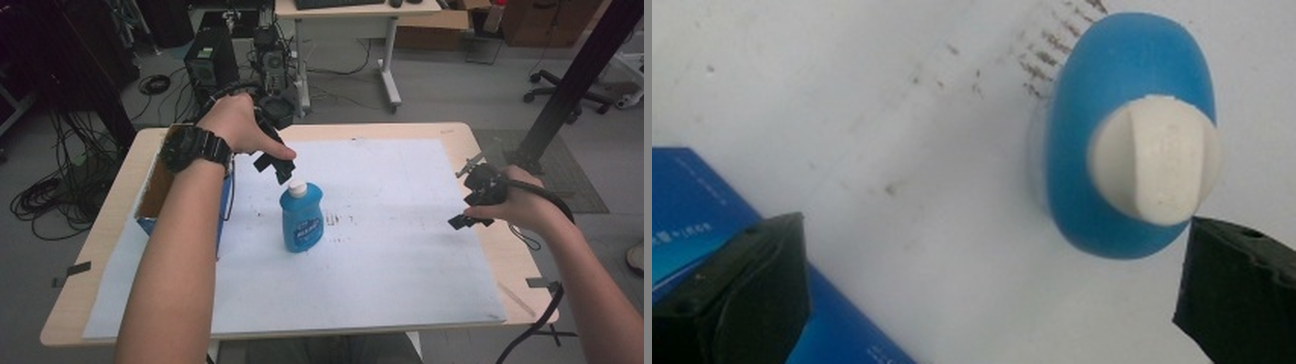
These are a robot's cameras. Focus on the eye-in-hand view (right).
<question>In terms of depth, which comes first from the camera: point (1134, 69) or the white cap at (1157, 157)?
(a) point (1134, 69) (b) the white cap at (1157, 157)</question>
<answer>(b)</answer>
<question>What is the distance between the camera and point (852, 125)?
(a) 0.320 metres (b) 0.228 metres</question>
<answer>(a)</answer>
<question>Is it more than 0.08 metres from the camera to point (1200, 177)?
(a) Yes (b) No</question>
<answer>(a)</answer>
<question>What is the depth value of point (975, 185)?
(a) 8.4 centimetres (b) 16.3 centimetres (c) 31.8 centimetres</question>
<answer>(c)</answer>
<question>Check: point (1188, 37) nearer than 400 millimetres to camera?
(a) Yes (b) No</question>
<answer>(a)</answer>
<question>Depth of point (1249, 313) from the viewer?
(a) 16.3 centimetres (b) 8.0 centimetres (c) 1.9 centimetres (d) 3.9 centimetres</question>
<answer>(b)</answer>
